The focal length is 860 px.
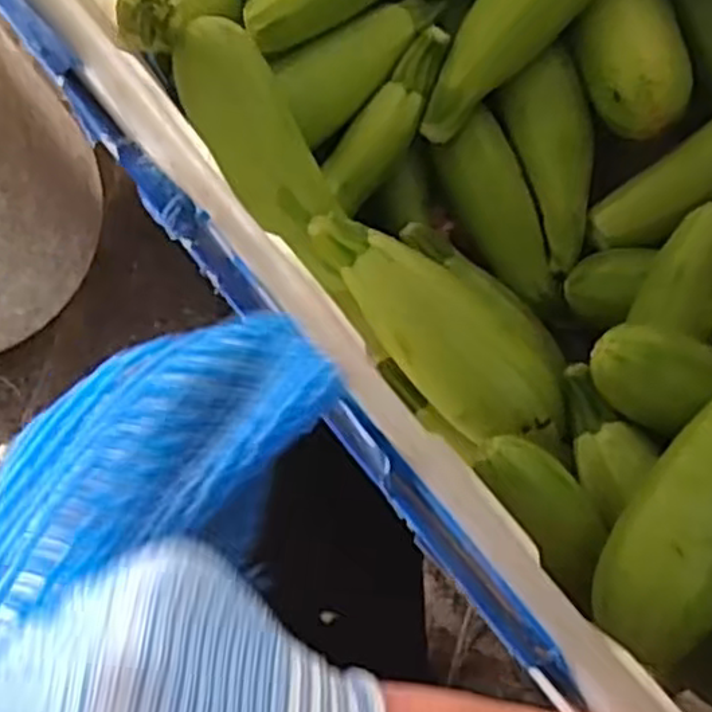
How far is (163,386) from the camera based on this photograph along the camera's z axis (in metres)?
0.248

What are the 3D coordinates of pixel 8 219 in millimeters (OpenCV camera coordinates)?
(-236, -92, 581)

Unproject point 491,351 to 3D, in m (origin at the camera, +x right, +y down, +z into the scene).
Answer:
(0.082, -0.003, 0.525)

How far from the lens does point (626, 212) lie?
653 mm

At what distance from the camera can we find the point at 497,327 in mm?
530

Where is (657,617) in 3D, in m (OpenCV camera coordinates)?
(0.146, 0.127, 0.417)

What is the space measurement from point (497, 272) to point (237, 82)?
0.821 feet

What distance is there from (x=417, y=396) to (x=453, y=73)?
24.5 centimetres

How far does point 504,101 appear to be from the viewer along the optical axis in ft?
2.172

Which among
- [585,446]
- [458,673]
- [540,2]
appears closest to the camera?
[458,673]

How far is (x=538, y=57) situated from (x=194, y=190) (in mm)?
371

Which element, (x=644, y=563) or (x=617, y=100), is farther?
(x=617, y=100)

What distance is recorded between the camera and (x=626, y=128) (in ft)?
2.078

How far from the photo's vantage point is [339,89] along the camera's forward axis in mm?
619

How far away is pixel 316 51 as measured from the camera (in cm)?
61.2

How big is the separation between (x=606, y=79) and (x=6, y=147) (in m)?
0.418

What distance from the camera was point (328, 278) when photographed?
1.817 ft

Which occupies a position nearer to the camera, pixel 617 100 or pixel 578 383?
pixel 578 383

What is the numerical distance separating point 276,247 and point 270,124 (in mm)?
204

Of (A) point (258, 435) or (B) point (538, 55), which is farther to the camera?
(B) point (538, 55)

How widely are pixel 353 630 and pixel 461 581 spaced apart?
93 millimetres

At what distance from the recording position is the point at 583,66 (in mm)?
647

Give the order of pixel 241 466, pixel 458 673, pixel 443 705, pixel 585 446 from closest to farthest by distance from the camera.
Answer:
pixel 443 705 < pixel 241 466 < pixel 458 673 < pixel 585 446
